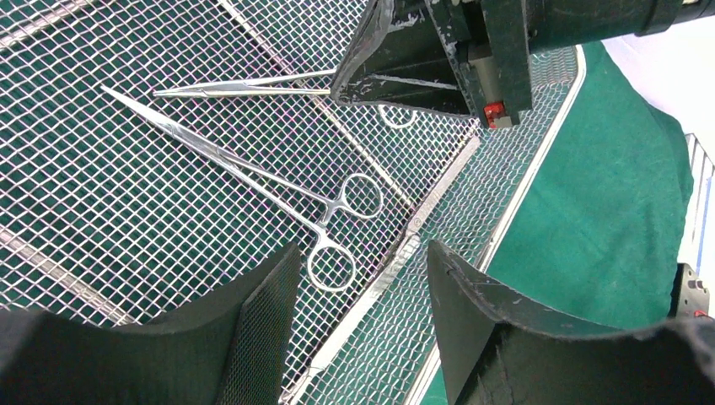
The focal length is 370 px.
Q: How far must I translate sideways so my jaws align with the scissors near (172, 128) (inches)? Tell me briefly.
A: Measured sideways from the fingers, the position of the scissors near (172, 128) is 3.9 inches left.
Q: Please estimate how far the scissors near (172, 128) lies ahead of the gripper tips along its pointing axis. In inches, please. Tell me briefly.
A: The gripper's remaining advance to be level with the scissors near (172, 128) is 2.6 inches.
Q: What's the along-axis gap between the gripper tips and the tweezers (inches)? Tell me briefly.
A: For the fingertips to be even with the tweezers, the arm must advance 4.1 inches.
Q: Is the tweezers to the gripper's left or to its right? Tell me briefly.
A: With respect to the fingers, the tweezers is located on the left.
